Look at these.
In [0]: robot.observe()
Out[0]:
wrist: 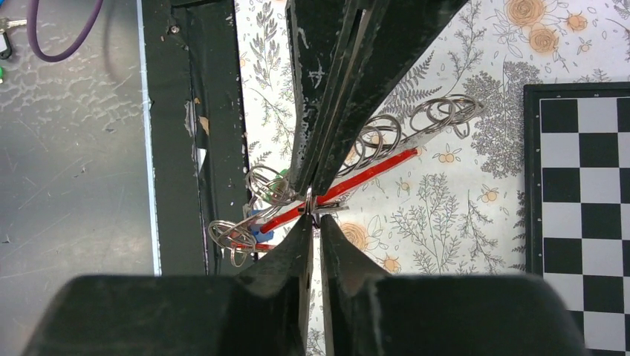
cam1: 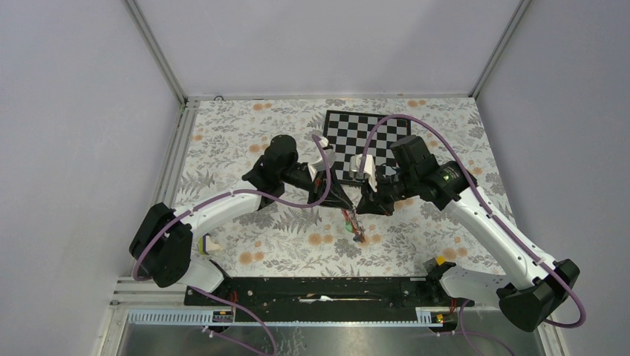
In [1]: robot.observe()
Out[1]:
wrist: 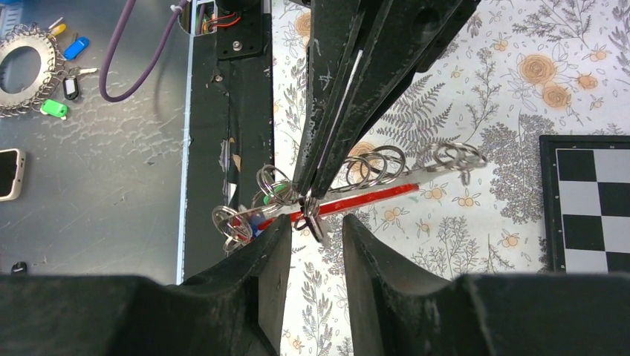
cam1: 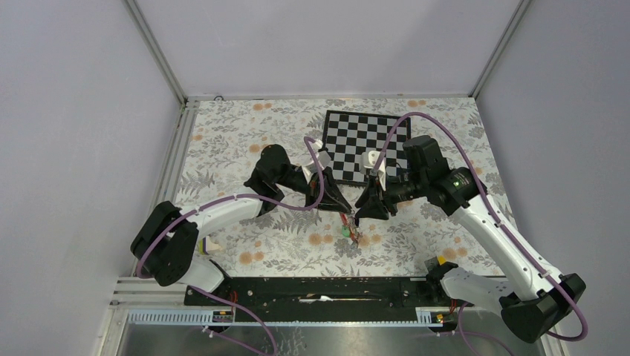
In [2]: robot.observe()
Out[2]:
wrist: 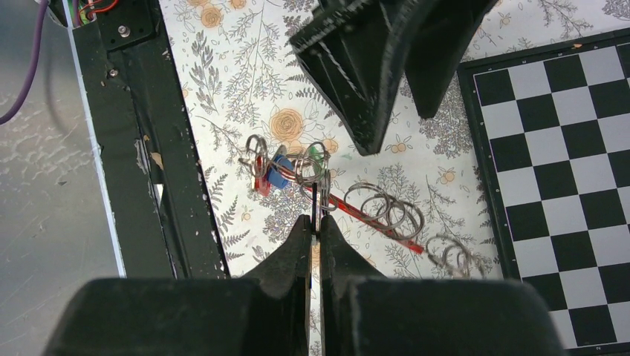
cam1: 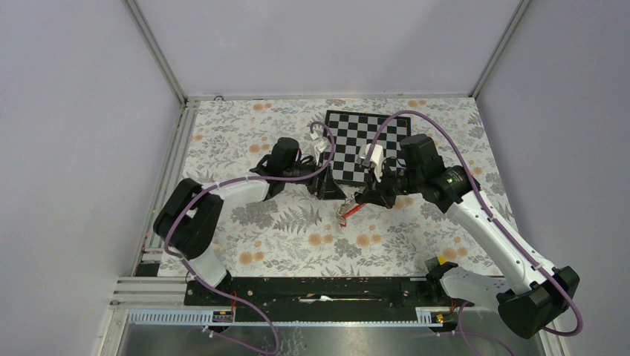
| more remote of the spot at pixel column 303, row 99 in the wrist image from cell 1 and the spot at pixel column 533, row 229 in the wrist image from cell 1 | The spot at pixel column 303, row 99 in the wrist image from cell 1 |
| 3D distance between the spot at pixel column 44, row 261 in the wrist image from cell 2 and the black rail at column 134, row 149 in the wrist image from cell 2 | 18.0 cm |
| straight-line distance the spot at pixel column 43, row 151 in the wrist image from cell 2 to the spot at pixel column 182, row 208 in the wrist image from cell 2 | 20.8 cm |
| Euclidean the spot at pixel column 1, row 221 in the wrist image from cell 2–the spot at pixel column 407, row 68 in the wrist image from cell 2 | 52.2 cm |
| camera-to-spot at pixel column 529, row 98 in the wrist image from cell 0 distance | 33.2 cm |
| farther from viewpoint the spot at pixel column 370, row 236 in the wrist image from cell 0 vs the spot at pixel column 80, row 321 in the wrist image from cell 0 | The spot at pixel column 370, row 236 in the wrist image from cell 0 |
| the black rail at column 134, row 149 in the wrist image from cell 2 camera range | 39.5 cm |
